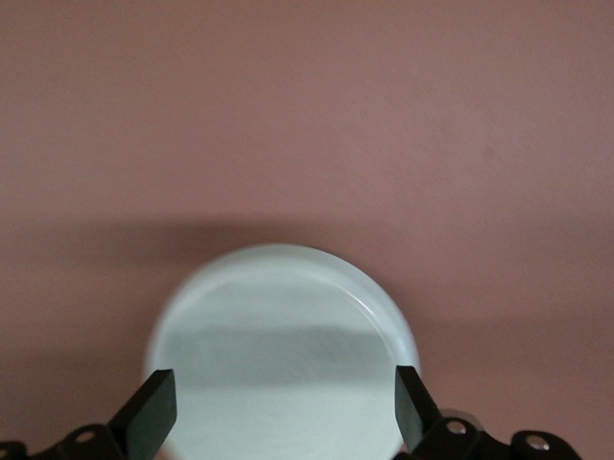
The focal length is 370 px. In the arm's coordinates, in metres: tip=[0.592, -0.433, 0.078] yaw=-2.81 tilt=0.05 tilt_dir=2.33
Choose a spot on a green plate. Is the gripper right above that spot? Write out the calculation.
Green plate: pixel (278, 326)
Going straight down, the gripper lands at: (291, 315)
Offset right in the image ≈ -0.009 m
Offset up in the image ≈ -0.007 m
Image right, in the arm's axes = (cos(yaw), sin(yaw)) = (cos(-2.81), sin(-2.81)) = (-0.946, -0.326)
Image up, in the arm's axes = (-sin(yaw), cos(yaw)) = (0.326, -0.946)
Move = offset right × image right + offset up × image up = -0.009 × (-0.946, -0.326) + (-0.007) × (0.326, -0.946) = (0.006, 0.010) m
Target = tip + move = (0.592, -0.433) + (0.006, 0.010) = (0.598, -0.423) m
Length of the move = √(0.006² + 0.010²) = 0.012 m
Lined up (within 0.02 m)? 0.012 < 0.02, so yes
